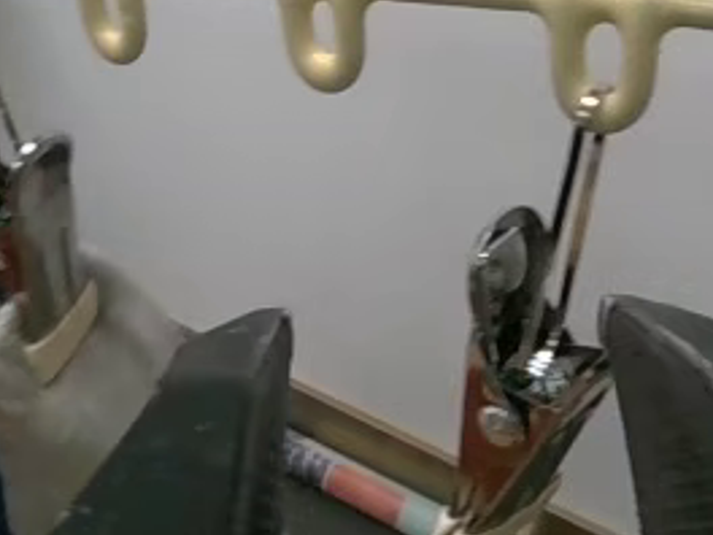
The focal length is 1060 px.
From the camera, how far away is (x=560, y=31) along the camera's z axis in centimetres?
16.0

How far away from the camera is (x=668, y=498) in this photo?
86 millimetres

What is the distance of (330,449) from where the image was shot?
126.1 centimetres

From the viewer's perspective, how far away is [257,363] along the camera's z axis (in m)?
0.087

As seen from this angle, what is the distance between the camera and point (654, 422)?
90 mm

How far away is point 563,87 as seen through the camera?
0.547 feet
